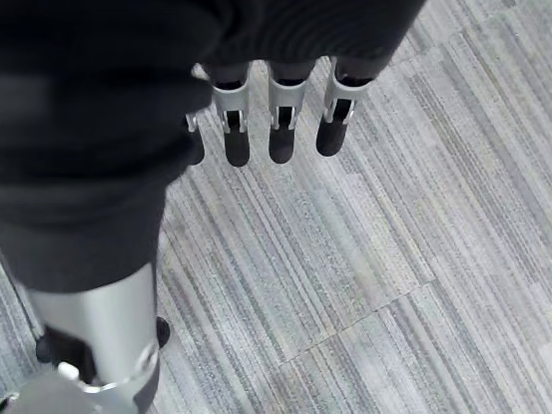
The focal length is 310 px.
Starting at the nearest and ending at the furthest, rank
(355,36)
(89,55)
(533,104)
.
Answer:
1. (89,55)
2. (355,36)
3. (533,104)

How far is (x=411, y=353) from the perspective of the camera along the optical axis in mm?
477

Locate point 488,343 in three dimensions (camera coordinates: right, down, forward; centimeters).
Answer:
(31.3, 20.3, 49.2)

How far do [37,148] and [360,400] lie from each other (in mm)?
525

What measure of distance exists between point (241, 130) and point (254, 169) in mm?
346

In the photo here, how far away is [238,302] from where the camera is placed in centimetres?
45.9

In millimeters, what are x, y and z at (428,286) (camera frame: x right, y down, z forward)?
(226, 120, 492)

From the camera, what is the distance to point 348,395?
460mm

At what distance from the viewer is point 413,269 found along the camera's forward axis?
495mm

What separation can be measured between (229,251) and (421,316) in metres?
0.301

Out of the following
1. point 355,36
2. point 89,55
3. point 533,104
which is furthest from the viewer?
point 533,104

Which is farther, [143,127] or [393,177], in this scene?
[393,177]

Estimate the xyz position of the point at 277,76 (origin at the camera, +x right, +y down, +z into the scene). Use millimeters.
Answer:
(0, -56, 139)

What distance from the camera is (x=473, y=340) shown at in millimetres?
490

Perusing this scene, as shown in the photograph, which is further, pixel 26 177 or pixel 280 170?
pixel 280 170

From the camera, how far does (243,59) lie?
3.04 inches

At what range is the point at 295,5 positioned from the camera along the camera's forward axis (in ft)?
0.216

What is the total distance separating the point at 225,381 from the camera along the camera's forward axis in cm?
44.2

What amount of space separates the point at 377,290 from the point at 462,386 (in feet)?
0.603

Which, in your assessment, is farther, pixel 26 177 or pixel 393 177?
pixel 393 177

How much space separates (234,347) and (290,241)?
7.00 inches

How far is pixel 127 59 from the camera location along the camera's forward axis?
2.20 inches

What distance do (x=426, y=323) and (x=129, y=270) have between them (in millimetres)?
494
